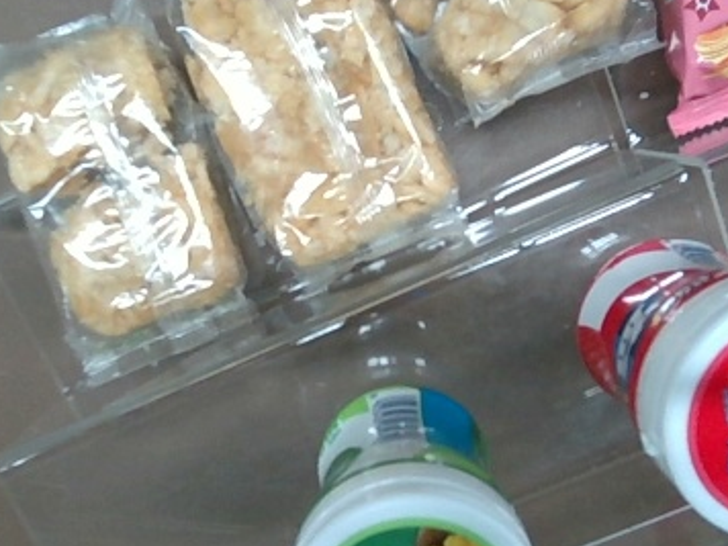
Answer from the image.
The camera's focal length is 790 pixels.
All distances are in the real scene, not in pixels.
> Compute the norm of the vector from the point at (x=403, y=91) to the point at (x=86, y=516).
roughly 23.0 centimetres
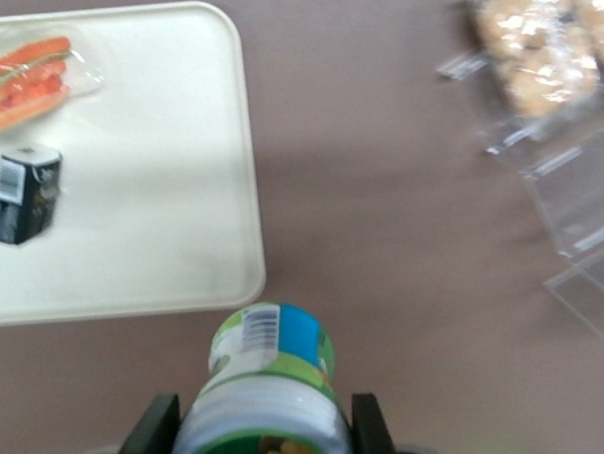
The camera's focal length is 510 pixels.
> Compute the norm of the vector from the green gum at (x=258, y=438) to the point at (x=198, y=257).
roughly 35.6 centimetres
